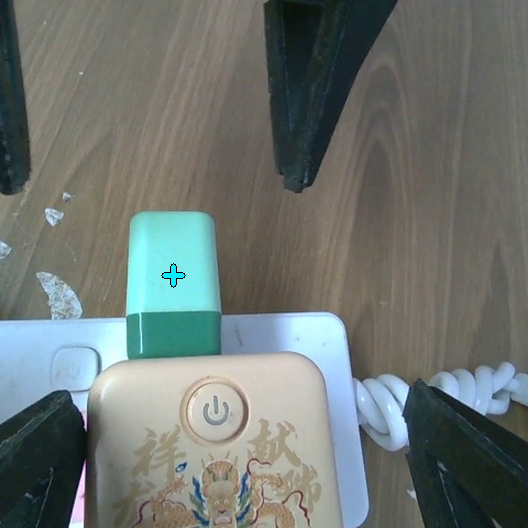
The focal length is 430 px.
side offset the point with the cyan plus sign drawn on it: left 2 cm
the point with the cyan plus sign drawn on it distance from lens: 12 cm
